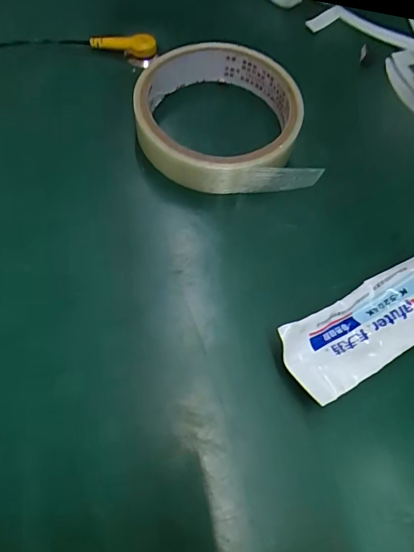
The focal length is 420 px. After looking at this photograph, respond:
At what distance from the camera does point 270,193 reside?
0.23m

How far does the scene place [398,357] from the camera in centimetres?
18.3

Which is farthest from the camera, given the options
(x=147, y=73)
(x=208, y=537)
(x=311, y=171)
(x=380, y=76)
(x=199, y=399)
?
(x=380, y=76)

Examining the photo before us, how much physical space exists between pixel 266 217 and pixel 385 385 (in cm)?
10.1

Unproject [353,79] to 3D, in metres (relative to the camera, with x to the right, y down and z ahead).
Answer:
(0.097, -0.131, 0.281)

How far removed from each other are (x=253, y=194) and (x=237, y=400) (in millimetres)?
109

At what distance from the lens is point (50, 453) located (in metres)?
0.17

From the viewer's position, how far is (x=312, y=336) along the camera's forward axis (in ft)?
0.60

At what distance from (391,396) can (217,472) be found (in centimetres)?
7.9

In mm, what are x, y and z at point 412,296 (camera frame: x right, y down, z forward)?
(96, 10, 197)

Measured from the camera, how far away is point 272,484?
0.16m

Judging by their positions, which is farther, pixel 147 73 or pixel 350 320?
pixel 147 73

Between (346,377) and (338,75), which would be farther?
(338,75)

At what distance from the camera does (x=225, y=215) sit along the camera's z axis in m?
0.23

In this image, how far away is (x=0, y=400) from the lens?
0.584ft

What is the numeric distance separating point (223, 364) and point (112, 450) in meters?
0.06

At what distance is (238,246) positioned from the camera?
220 mm

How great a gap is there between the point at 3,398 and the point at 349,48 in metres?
0.29

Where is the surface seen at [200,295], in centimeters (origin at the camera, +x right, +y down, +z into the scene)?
(-0.3, 0.9, 20.0)

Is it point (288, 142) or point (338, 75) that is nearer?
point (288, 142)

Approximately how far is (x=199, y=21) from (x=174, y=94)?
0.08 metres

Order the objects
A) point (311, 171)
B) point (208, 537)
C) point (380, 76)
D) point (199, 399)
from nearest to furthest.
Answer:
point (208, 537), point (199, 399), point (311, 171), point (380, 76)

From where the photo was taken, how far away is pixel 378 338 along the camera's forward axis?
18.7 centimetres
